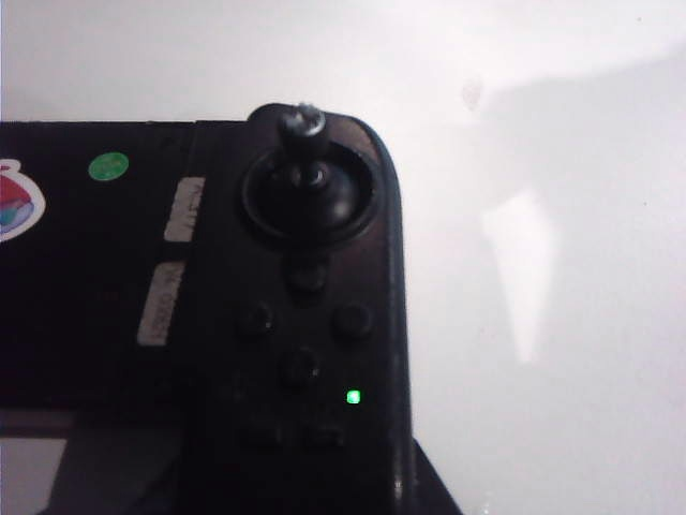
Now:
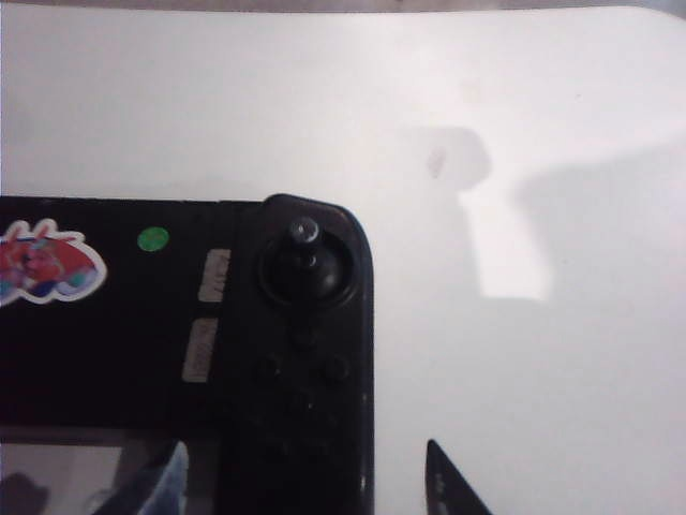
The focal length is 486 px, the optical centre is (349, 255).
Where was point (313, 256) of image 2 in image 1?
[318, 171]
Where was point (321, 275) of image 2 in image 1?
[328, 198]
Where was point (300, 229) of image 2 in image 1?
[299, 117]
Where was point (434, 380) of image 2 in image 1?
[481, 352]
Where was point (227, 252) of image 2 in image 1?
[202, 180]
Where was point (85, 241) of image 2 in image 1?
[21, 171]
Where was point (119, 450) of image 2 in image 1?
[63, 443]
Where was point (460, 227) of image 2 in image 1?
[504, 166]
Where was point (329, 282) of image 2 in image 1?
[340, 211]
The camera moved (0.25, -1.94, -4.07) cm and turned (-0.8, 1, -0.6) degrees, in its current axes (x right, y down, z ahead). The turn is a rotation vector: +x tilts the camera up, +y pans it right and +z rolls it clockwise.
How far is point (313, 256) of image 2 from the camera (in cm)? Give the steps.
Same point in image 1: (318, 171)
Lens distortion: small
Corrected for the turn = (318, 171) rotated by (0.8, -1, 0.6) degrees = (310, 164)
Shift in y = 164 - 256 = -92 px
Pixels from centre = 164 - 255 = -91 px
Depth = (focal length * move down - pixels from centre * move ahead) / shift = (486 * (-1.94) - (-91) * (-4.07)) / (-92) = (-942.84 - 370.37) / (-92) = -1313.21 / (-92) = 14.3 cm
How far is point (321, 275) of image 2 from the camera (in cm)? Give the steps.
Same point in image 1: (328, 198)
Lens distortion: small
Corrected for the turn = (328, 198) rotated by (0.8, -1, 0.6) degrees = (320, 191)
Shift in y = 191 - 275 = -84 px
Pixels from centre = 191 - 255 = -64 px
Depth = (focal length * move down - pixels from centre * move ahead) / shift = (486 * (-1.94) - (-64) * (-4.07)) / (-84) = (-942.84 - 260.48) / (-84) = -1203.32 / (-84) = 14.3 cm
